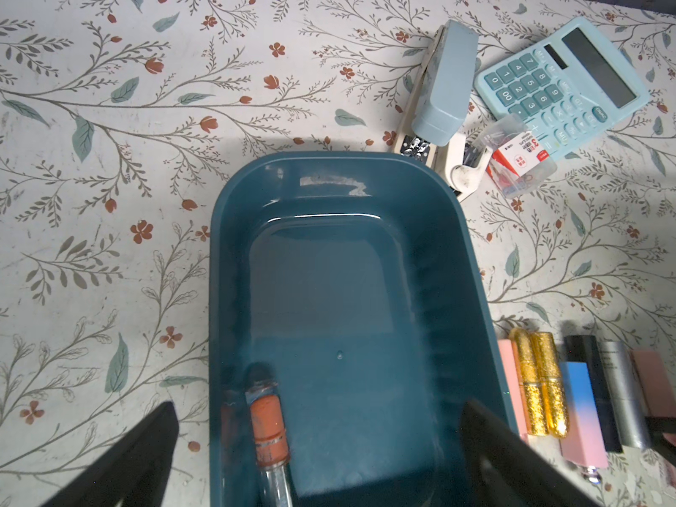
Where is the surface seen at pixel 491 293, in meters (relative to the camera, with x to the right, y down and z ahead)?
(0.136, 0.034, 0.267)

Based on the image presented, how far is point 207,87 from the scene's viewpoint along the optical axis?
0.253 meters

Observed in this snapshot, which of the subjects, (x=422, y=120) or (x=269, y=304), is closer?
(x=269, y=304)

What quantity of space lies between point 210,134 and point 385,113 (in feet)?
0.564

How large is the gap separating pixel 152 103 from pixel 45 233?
129mm

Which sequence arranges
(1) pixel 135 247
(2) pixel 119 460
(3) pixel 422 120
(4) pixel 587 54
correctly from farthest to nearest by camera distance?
(4) pixel 587 54 > (3) pixel 422 120 > (1) pixel 135 247 > (2) pixel 119 460

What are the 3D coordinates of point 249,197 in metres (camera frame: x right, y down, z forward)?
(-0.061, -0.036, 0.190)

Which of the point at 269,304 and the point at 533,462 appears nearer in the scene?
the point at 533,462

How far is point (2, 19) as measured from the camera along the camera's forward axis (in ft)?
0.728

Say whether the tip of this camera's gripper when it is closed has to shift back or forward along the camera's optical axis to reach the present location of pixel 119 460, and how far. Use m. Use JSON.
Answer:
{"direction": "back", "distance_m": 0.030}

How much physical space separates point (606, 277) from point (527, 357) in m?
0.142

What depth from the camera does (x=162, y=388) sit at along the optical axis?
0.603 ft

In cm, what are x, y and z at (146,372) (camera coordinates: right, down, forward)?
(-13.1, 7.6, 18.4)

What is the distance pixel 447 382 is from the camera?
0.707 ft

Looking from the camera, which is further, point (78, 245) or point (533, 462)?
point (78, 245)

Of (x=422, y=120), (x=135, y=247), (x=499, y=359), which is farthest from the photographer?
(x=422, y=120)

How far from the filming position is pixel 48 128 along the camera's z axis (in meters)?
0.209

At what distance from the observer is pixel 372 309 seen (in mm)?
231

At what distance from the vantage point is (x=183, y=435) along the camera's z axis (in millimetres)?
180

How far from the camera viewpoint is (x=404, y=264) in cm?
24.6

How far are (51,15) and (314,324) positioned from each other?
1.138ft

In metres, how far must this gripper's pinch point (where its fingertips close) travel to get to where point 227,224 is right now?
0.118

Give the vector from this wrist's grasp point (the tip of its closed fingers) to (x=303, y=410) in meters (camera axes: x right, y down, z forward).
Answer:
(-0.017, 0.053, 0.104)

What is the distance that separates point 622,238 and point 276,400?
37.9 centimetres

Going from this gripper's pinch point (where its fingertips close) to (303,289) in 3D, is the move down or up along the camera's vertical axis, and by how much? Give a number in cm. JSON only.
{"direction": "up", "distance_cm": 2.4}

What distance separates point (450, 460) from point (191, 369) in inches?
7.71

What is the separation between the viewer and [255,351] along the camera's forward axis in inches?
7.90
